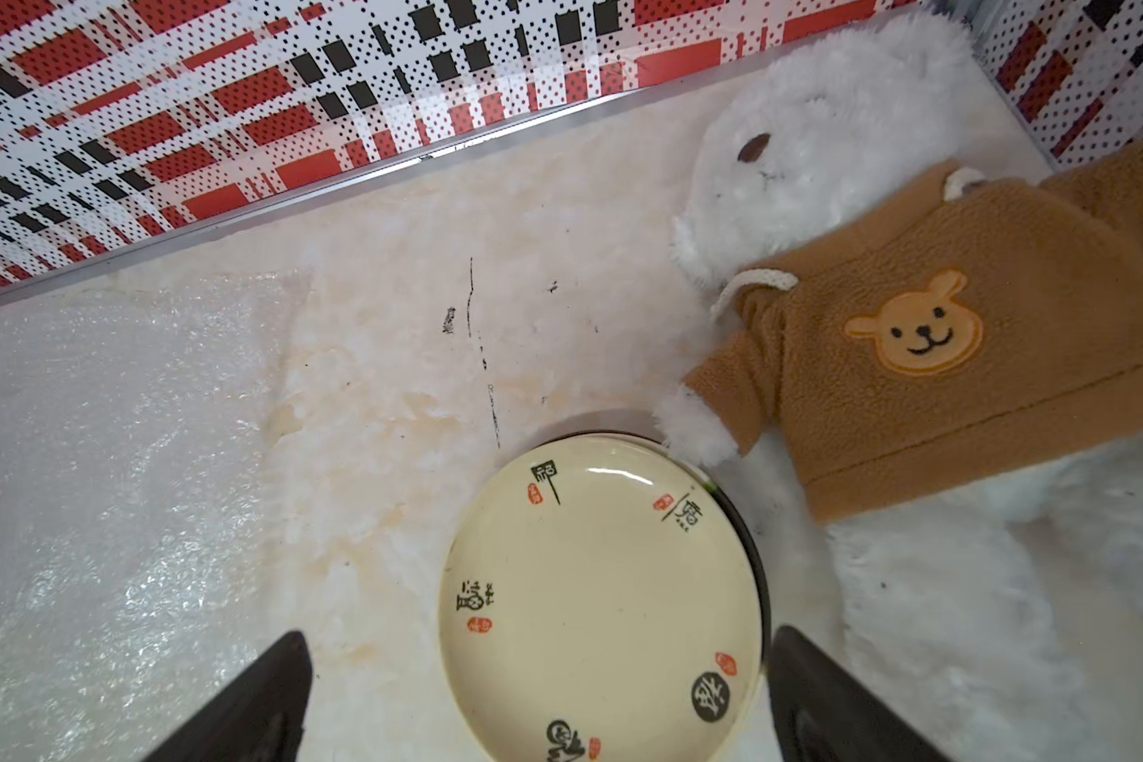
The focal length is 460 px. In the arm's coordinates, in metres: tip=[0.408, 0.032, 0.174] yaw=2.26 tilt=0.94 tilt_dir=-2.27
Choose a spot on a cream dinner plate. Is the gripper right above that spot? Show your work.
Cream dinner plate: pixel (601, 591)
Going straight down, the gripper lands at: (599, 653)
Gap right in the image: about 0.003 m
Gap up in the image: about 0.027 m
Image right, in the arm's axes = (cos(yaw), sin(yaw)) = (cos(2.26), sin(2.26)) = (-0.636, 0.772)
Image up, in the arm's axes = (-sin(yaw), cos(yaw)) = (-0.772, -0.636)
Move = gap right * image right + gap up * image up = 0.003 * (-0.636, 0.772) + 0.027 * (-0.772, -0.636) = (-0.023, -0.015) m
Goal = tip + move = (0.408, 0.032) + (-0.023, -0.015) = (0.385, 0.017) m
Distance to move = sqrt((-0.023)^2 + (-0.015)^2) = 0.027 m
Lined up (within 0.02 m)? 0.027 >= 0.02, so no
